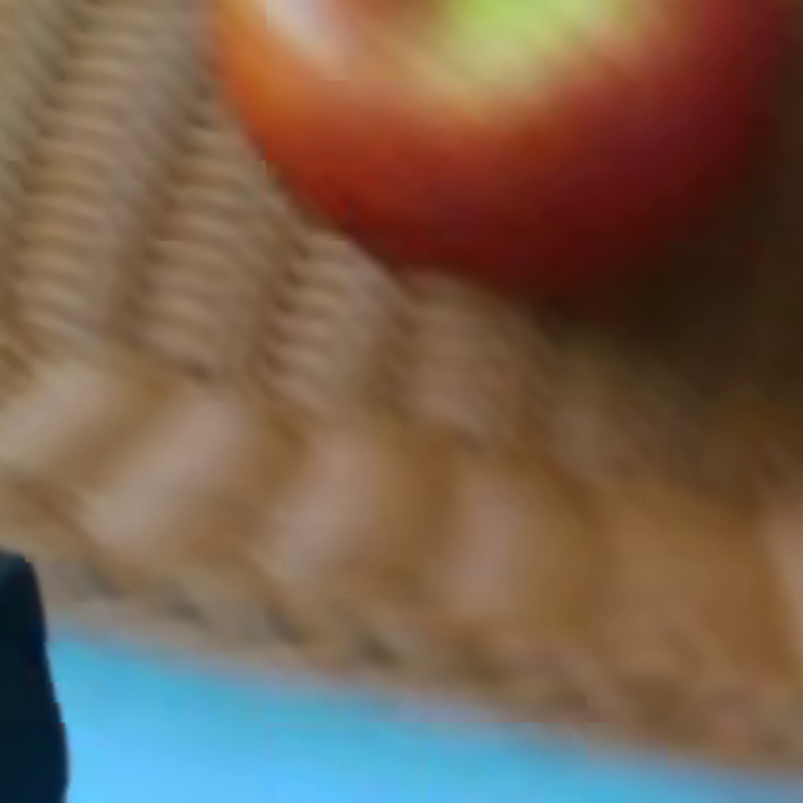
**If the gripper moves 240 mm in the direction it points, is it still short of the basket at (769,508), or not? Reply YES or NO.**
NO.

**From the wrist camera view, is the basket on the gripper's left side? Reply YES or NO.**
NO.

